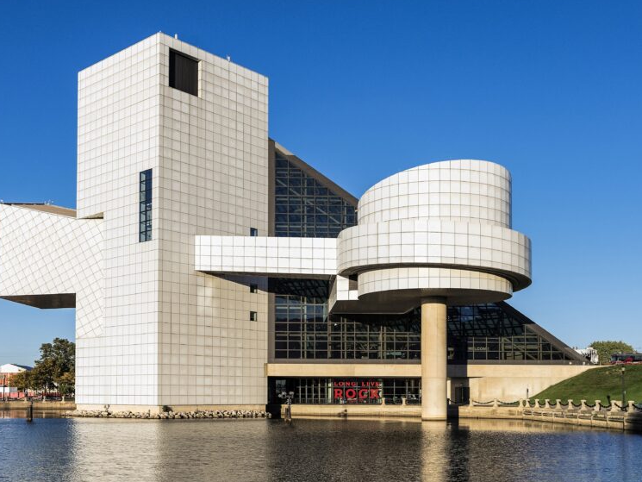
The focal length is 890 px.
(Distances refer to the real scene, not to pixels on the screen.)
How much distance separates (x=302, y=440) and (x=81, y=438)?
1645cm

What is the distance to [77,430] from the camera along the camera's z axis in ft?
247

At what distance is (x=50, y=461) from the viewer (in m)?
49.4

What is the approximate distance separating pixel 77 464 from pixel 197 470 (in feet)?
24.9

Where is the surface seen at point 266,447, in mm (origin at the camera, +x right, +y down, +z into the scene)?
(-3455, 13186, 57161)

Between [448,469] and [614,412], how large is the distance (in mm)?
38817

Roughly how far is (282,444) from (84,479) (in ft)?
67.1

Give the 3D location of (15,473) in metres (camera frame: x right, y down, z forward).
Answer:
(-14.92, 11.38, 44.14)

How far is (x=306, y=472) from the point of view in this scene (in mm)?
43746

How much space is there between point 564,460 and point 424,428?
29465mm

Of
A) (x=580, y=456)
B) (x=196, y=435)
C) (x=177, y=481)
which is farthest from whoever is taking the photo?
(x=196, y=435)

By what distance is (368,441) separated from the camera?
6171 cm

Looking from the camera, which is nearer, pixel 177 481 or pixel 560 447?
pixel 177 481

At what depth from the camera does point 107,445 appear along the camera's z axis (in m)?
59.7

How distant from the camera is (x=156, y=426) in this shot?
7998cm

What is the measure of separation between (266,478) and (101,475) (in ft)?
26.7

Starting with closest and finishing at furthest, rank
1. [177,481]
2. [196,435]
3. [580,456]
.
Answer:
[177,481] → [580,456] → [196,435]

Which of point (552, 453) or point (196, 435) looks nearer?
point (552, 453)

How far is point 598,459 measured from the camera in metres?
50.3

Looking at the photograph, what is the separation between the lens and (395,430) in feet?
244

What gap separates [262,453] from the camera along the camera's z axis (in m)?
53.0

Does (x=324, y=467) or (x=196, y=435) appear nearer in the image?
(x=324, y=467)

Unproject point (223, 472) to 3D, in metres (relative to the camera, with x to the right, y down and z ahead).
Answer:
(-4.72, 11.25, 43.55)
